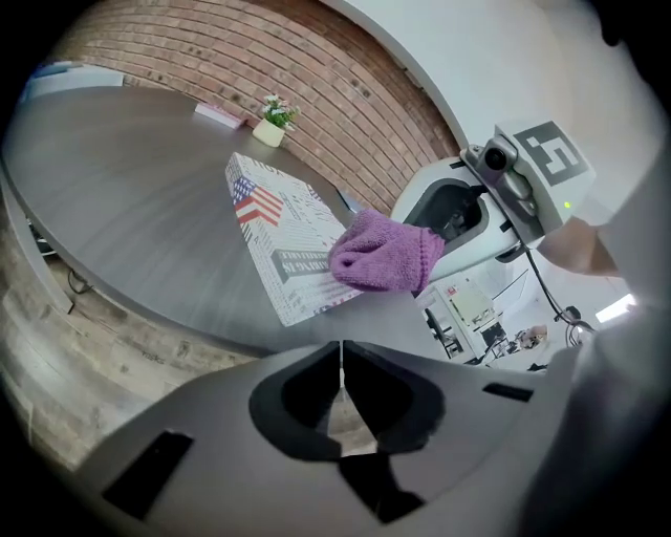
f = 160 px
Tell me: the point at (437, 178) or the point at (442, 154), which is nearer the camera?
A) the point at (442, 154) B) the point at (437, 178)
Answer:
B
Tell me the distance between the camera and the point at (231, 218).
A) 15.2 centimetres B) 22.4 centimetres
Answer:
A
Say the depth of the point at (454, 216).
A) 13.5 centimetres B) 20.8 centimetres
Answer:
A
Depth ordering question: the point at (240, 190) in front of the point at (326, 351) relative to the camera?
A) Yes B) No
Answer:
B
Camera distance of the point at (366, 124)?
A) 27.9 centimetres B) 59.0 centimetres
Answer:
B
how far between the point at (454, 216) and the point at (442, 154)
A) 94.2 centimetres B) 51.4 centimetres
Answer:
A
